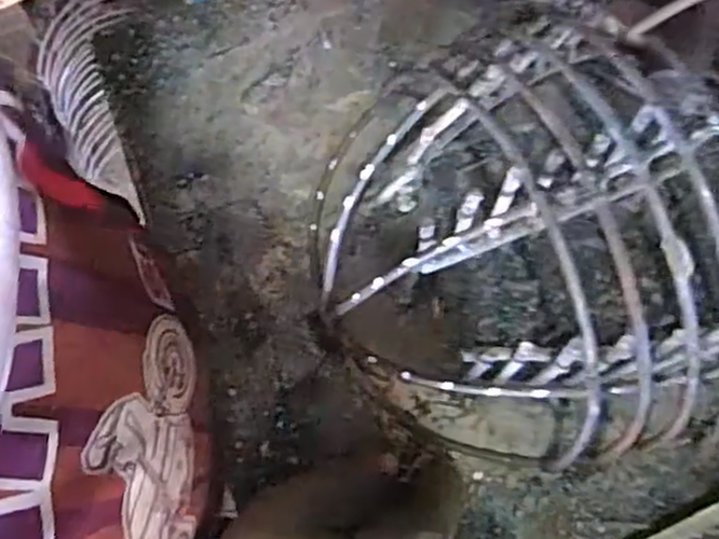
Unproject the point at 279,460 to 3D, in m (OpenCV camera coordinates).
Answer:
(-0.041, 0.095, 0.389)

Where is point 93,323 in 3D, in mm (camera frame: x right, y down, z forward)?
(-98, 20, 280)

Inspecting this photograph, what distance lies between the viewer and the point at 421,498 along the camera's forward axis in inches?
13.75

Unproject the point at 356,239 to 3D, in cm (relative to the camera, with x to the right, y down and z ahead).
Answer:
(-0.2, -1.7, 42.0)

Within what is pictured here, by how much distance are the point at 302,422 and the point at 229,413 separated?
3.7 centimetres

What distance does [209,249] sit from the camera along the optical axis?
16.20 inches

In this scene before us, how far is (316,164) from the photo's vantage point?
0.427m

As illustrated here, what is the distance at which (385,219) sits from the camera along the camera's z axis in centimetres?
42.5

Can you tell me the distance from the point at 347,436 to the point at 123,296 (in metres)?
0.149

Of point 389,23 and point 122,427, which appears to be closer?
point 122,427

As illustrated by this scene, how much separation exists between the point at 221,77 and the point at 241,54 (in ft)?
0.060

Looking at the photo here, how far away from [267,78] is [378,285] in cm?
15.6

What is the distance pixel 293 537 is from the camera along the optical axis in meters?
0.335

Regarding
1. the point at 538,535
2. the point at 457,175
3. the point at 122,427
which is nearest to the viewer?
the point at 122,427

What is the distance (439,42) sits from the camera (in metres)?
0.449

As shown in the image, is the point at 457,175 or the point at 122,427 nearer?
the point at 122,427

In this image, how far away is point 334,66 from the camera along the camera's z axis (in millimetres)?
443

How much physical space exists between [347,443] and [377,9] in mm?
251

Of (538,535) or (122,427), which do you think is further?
(538,535)

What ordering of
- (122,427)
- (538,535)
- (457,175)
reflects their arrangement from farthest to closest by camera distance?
(457,175), (538,535), (122,427)

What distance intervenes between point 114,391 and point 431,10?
29.5cm

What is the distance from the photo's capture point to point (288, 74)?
43.9 centimetres

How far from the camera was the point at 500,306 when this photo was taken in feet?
1.376
